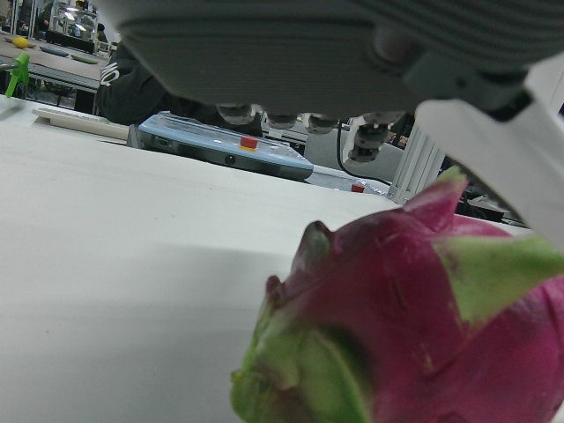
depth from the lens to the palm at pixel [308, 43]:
0.076 metres
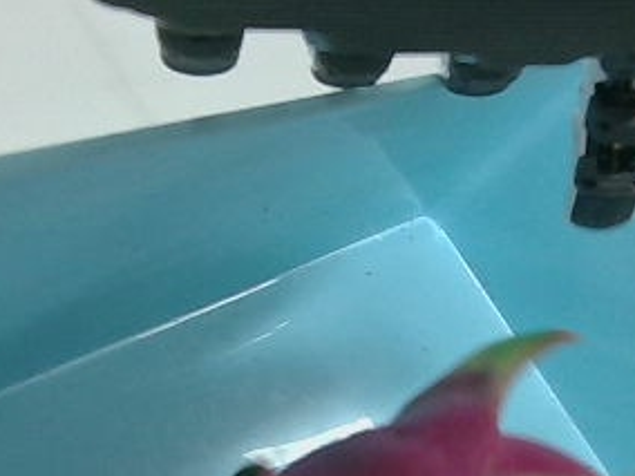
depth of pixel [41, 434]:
0.244 metres
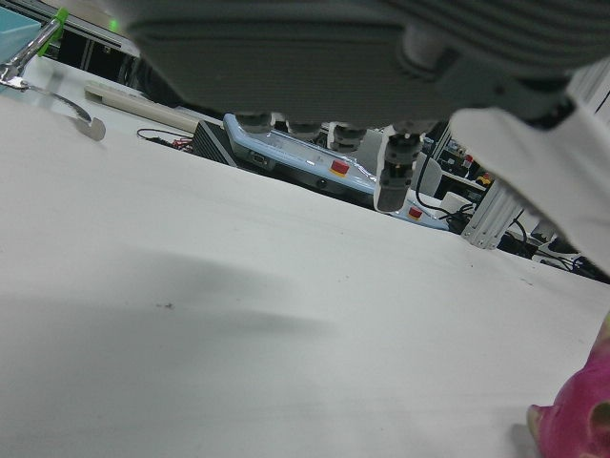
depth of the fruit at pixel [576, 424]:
0.244 metres
